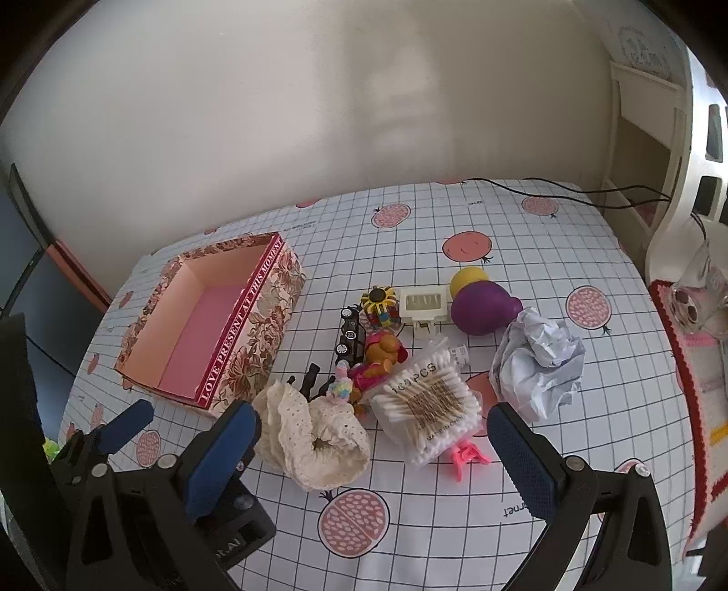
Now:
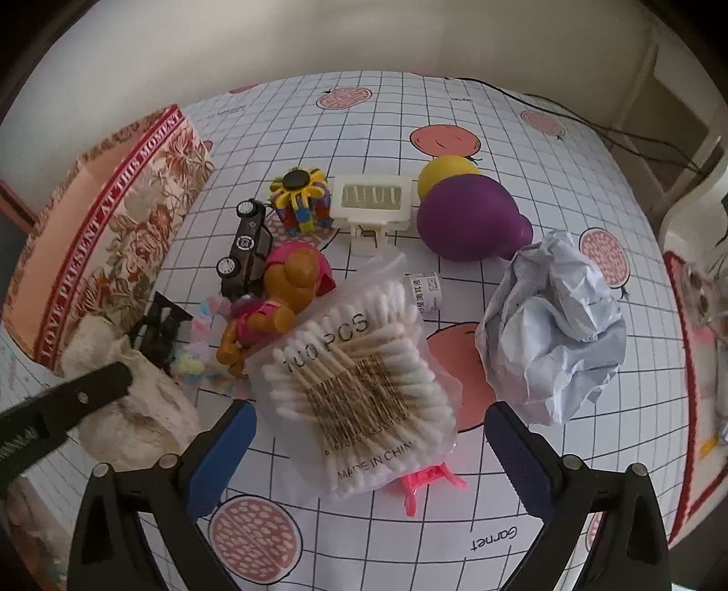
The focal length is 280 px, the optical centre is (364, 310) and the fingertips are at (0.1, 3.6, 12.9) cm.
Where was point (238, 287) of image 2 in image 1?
[349, 362]
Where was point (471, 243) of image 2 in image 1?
[482, 323]
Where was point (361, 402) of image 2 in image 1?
[435, 403]
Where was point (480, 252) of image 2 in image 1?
[490, 328]
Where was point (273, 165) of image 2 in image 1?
[352, 278]
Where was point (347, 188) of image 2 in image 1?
[408, 297]
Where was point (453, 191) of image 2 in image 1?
[471, 293]
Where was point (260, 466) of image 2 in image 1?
[364, 468]
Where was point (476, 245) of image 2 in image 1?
[487, 324]
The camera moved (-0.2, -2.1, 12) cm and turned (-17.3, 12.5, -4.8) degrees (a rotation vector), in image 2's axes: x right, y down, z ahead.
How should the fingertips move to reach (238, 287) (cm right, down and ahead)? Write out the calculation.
Match in image 1: (349, 362)
Lens distortion: too large to triangulate
Estimated depth ≈ 16.0 cm
Right of the camera ≈ -7.8 cm
Down from the camera ≈ -1.4 cm
From the fingertips = (right, down, depth) - fingertips = (-7.8, -1.4, 16.0) - (0.1, 3.6, 12.9) = (-7.9, -5.0, 3.1) cm
Between the fingers? no
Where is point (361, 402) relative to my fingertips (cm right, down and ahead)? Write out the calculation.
Match in image 1: (435, 403)
Lens distortion: too large to triangulate
Estimated depth ≈ 11.3 cm
Right of the camera ≈ -0.1 cm
Down from the camera ≈ 3.9 cm
From the fingertips = (right, down, depth) - fingertips = (-0.1, 3.9, 11.3) - (0.1, 3.6, 12.9) = (-0.2, 0.3, -1.6) cm
Between the fingers? yes
